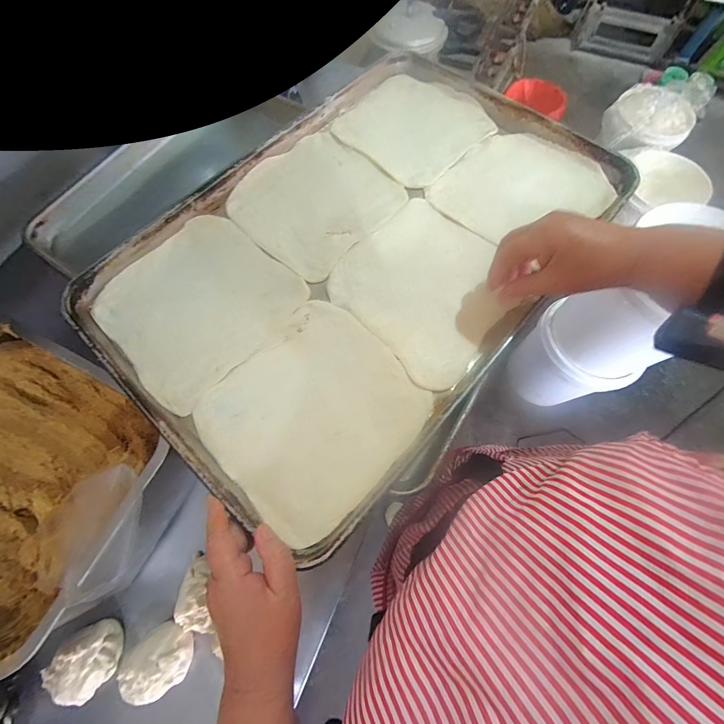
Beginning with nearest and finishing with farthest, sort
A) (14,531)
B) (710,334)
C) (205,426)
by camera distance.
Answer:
(710,334) → (205,426) → (14,531)

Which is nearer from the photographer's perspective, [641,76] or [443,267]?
[443,267]

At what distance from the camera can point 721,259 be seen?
235mm

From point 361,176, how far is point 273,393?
31.5 cm

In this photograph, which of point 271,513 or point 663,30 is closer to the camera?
point 271,513

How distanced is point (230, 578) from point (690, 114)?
2053mm

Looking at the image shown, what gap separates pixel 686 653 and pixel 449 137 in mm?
546

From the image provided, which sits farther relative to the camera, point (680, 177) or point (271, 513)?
point (680, 177)

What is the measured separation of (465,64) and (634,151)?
773mm

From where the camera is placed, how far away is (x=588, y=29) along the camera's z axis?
1865mm

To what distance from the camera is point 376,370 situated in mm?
348

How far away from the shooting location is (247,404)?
0.327m

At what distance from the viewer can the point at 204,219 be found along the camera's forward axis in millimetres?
424

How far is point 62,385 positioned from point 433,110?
0.648m

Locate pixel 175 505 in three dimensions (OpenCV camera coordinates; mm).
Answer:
(-250, 193, 443)

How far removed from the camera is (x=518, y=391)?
1.230 meters

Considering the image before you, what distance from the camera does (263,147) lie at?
0.439 meters

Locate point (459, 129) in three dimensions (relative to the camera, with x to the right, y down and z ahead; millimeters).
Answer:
(137, -327, 465)

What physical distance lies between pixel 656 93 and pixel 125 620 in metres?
2.098

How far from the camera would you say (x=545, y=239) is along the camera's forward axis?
284mm

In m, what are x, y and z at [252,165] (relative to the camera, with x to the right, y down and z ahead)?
(-0.146, -0.262, 0.440)

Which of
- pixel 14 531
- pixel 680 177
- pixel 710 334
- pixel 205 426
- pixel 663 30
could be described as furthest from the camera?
pixel 663 30

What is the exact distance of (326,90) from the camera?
0.799 metres
